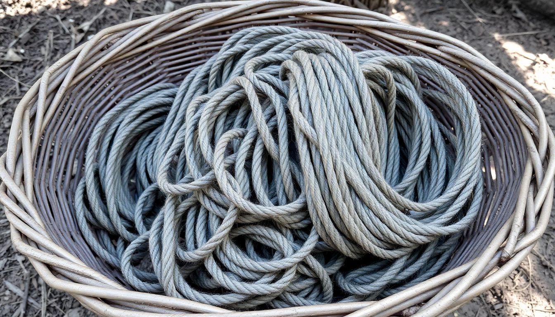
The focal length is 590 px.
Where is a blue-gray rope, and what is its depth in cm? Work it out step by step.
Position in the image: (283, 176)
Edges: (75, 198), (477, 154)
Size in the image = √((477 − 75)² + (198 − 154)²) = 404 px
Physical size ≈ 45.0 cm
Depth = focal length × physical size / size in the image = 590 × 45.0 / 404 = 65.7 cm
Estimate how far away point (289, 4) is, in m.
0.762
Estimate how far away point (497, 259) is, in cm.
57.7
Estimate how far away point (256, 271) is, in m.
0.623
